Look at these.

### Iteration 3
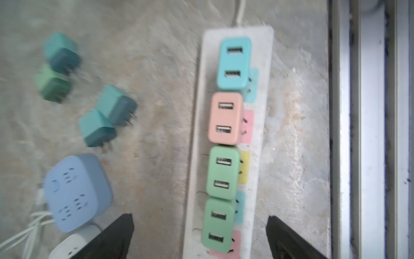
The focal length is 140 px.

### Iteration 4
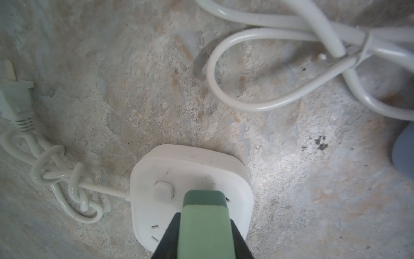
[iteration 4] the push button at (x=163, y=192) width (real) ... 0.016 m.
